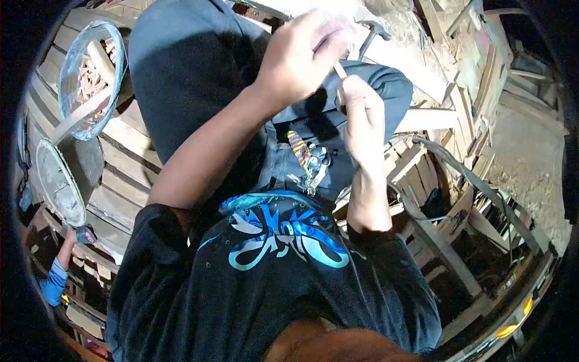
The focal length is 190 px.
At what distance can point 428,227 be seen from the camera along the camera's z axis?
531 mm

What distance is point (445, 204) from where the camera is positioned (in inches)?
39.98

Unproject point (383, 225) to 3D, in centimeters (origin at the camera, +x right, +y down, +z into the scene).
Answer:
(16.4, 8.9, 31.0)

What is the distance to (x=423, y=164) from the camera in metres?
0.789

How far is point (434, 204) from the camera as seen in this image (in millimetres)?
994

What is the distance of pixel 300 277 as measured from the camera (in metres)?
0.196

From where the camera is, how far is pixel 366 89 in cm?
18.3

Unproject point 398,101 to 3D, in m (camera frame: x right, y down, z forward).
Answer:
(0.225, -0.168, 0.334)

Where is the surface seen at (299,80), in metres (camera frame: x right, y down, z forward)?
(0.004, -0.096, 0.164)

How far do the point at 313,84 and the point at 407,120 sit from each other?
0.746 m

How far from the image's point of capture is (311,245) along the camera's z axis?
22.7 cm

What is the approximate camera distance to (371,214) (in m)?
0.294

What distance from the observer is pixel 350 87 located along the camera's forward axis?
0.588 feet
